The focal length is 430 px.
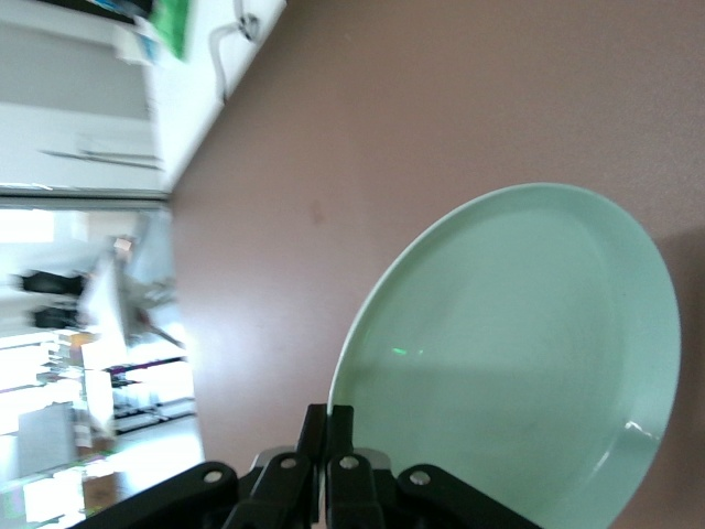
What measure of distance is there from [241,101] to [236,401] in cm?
54.2

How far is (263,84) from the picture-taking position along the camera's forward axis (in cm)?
61.7

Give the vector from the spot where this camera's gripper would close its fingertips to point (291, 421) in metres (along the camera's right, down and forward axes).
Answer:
(-0.086, 0.166, 0.473)

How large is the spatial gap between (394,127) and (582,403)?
298 millimetres

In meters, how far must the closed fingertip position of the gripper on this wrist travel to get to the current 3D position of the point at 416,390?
0.040

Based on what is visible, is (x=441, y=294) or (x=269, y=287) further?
(x=269, y=287)

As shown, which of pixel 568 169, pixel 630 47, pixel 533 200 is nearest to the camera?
pixel 533 200

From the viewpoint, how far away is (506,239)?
6.63 inches

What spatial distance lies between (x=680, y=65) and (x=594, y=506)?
0.231 metres

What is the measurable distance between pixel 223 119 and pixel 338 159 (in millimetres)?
373

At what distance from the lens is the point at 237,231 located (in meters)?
0.742

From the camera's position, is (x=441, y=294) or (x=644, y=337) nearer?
(x=441, y=294)

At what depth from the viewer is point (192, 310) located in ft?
3.306

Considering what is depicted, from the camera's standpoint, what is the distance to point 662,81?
23.6cm

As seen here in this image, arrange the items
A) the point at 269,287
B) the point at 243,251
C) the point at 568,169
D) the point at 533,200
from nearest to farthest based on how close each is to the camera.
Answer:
1. the point at 533,200
2. the point at 568,169
3. the point at 269,287
4. the point at 243,251

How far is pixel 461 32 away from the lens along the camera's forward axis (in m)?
0.339

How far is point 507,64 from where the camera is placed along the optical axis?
309 mm

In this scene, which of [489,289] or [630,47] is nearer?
[489,289]

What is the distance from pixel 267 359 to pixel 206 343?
30.7 cm

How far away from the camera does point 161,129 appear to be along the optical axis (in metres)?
1.092

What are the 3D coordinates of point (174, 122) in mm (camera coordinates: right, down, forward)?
(-426, -344, 996)

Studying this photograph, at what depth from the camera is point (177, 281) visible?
3.562 ft

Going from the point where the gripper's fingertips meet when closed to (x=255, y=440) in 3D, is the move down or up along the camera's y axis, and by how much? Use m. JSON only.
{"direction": "down", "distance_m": 0.244}

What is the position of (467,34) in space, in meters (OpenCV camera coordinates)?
(0.088, -0.185, 0.335)

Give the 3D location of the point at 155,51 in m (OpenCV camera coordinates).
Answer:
(-0.501, -0.546, 1.060)

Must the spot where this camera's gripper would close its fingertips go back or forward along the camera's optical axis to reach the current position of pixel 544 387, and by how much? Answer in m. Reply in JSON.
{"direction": "forward", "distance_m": 0.028}

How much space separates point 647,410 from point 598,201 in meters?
0.106
